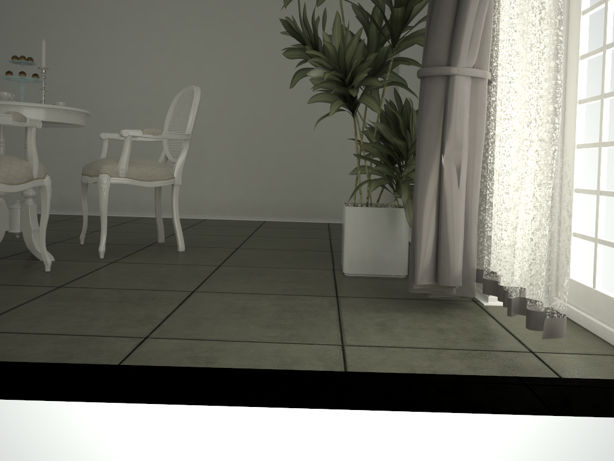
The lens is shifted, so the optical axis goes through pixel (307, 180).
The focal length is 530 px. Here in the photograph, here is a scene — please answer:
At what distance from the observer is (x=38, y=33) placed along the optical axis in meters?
5.26

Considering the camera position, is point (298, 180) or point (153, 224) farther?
point (298, 180)

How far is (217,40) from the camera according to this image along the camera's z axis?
5212 millimetres

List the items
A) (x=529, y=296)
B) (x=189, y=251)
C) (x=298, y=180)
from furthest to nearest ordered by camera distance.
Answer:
1. (x=298, y=180)
2. (x=189, y=251)
3. (x=529, y=296)

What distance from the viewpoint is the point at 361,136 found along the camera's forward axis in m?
2.73

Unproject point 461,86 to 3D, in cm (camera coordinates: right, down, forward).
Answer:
(58, -36, 200)

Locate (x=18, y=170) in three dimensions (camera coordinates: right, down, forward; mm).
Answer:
(-1282, -45, 2351)

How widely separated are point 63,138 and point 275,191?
218 centimetres

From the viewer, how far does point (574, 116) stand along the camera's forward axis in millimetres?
2047

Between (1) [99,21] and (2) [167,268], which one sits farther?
(1) [99,21]

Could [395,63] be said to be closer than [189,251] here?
Yes

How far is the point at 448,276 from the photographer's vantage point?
6.52ft

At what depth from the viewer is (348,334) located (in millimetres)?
1753

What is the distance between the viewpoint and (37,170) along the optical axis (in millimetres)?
2463

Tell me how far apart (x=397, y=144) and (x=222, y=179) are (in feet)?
9.67

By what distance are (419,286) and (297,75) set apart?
1.36 m

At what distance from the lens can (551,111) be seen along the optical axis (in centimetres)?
155

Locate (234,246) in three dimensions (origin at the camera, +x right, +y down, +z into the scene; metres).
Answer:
(-0.49, 0.44, 3.56)

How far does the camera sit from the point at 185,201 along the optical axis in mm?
5261

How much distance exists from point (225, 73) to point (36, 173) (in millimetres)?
2973

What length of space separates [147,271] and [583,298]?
1955mm

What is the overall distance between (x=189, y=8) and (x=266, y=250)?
2.93 metres

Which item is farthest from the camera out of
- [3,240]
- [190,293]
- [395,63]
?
[3,240]
